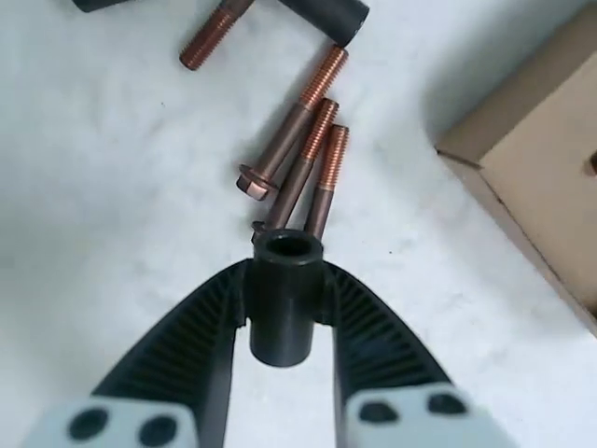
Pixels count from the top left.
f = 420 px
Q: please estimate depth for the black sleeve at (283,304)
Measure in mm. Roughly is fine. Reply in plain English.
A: It's 116 mm away.
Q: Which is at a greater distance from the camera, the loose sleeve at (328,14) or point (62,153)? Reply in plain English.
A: That would be point (62,153).
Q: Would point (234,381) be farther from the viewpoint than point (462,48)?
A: yes
